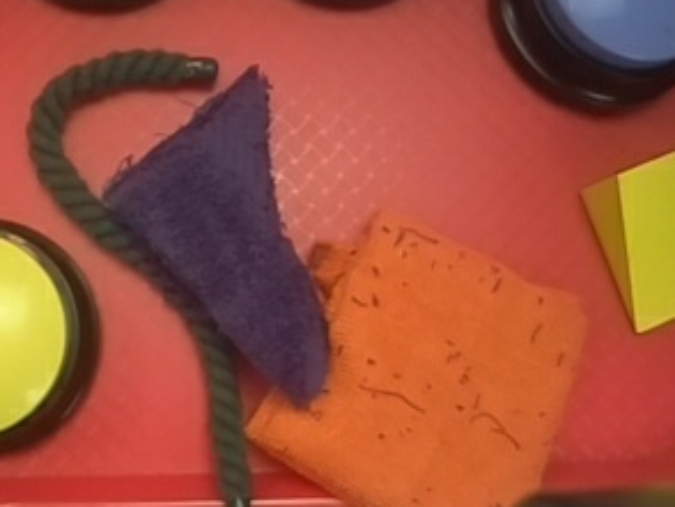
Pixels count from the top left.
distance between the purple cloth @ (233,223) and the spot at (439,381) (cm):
9.3
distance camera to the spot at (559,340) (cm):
29.7
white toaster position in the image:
no white toaster in this image
